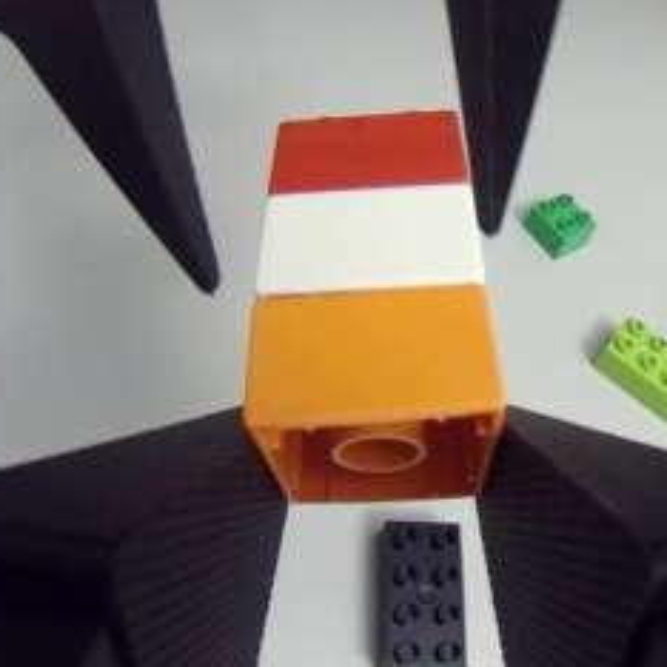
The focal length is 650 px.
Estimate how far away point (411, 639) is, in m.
0.21
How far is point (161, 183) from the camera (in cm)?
12.3
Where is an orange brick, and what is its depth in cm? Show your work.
Position in the image: (374, 391)
Opposite edges: (245, 403), (501, 389)
Size in the image = √((501 − 245)² + (403 − 389)²) = 256 px
True size ≈ 3.0 cm
Depth = focal length × true size / size in the image = 650 × 3.0 / 256 = 7.6 cm
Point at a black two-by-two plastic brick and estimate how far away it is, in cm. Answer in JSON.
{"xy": [420, 545], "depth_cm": 23.7}
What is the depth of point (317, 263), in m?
0.09
